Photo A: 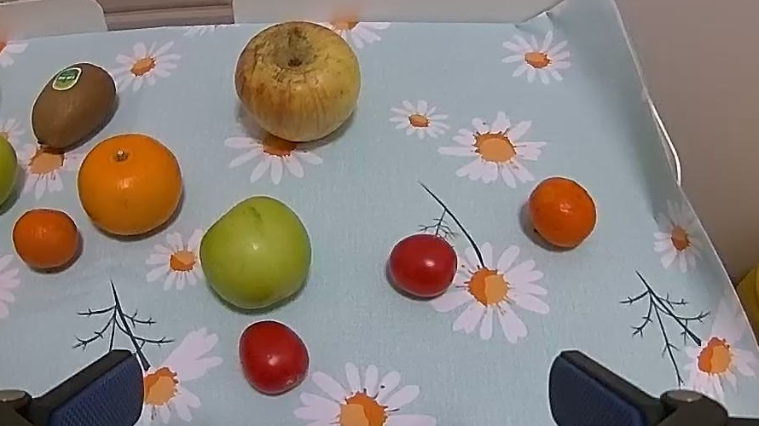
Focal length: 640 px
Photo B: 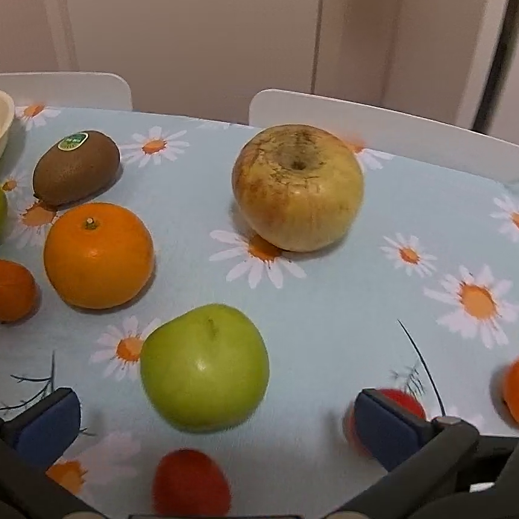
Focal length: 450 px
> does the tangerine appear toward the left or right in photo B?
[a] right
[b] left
[b] left
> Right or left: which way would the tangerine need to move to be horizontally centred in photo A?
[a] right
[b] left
[b] left
